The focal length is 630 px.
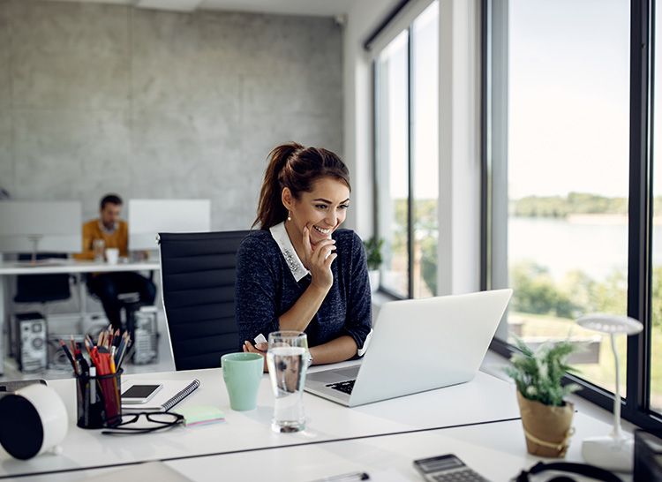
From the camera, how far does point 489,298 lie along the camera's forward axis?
50.3 inches

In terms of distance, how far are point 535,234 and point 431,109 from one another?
52.0 inches

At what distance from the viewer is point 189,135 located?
5.79 metres

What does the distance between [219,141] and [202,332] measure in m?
4.06

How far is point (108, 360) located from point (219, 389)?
30 cm

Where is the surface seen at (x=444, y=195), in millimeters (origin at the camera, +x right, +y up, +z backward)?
(578, 232, -3186)

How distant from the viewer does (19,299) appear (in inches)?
181

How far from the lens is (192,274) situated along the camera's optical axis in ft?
6.68

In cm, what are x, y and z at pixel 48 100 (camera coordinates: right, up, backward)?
(-249, 124, -552)

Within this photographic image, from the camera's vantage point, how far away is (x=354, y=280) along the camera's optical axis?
1844mm

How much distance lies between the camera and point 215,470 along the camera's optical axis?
963mm

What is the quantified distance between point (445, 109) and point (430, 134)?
58 centimetres

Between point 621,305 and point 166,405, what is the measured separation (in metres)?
1.53

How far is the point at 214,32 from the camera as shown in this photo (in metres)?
5.77

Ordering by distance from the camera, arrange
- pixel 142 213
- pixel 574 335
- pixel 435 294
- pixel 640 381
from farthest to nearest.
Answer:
1. pixel 142 213
2. pixel 435 294
3. pixel 574 335
4. pixel 640 381

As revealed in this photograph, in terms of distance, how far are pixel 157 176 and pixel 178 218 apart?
1.42 m

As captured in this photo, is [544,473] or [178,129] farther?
[178,129]

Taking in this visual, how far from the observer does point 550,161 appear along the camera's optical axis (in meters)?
2.57

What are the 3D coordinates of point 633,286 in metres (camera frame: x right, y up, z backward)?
(0.93, -0.14, -1.92)

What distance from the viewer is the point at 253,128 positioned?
590 cm

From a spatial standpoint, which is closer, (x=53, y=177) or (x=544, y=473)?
(x=544, y=473)

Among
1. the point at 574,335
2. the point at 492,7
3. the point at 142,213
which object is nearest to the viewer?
the point at 574,335

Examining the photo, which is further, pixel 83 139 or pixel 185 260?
pixel 83 139
